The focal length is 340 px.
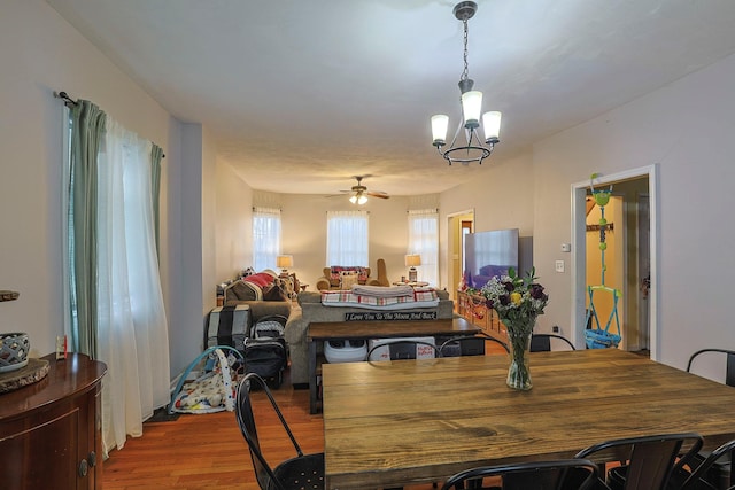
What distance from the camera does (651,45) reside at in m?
2.13

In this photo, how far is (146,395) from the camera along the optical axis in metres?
2.61

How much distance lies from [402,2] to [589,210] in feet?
14.4

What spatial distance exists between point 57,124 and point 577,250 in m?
4.35

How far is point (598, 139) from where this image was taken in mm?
3338

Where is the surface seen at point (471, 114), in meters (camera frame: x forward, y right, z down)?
(1.92, 0.58, -0.73)

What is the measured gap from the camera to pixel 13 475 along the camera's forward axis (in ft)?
3.59

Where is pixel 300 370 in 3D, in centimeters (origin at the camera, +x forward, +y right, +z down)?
(336, -66, 123)

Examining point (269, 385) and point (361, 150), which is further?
point (361, 150)

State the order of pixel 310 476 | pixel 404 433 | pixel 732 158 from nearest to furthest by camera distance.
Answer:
1. pixel 404 433
2. pixel 310 476
3. pixel 732 158

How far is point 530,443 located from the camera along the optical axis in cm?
115

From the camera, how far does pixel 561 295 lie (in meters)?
3.85

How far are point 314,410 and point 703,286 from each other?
3.08m

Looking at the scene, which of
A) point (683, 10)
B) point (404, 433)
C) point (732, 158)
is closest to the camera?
point (404, 433)

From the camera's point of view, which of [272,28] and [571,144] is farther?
[571,144]

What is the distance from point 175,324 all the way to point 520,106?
388cm

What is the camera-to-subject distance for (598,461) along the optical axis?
1.12 meters

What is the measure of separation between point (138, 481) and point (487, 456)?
2.13 m

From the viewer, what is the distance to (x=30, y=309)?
170cm

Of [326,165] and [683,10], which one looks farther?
[326,165]

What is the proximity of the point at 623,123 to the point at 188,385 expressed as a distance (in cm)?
469

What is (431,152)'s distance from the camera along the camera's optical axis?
180 inches

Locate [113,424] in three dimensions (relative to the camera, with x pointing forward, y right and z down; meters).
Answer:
(2.23, -1.66, 1.17)
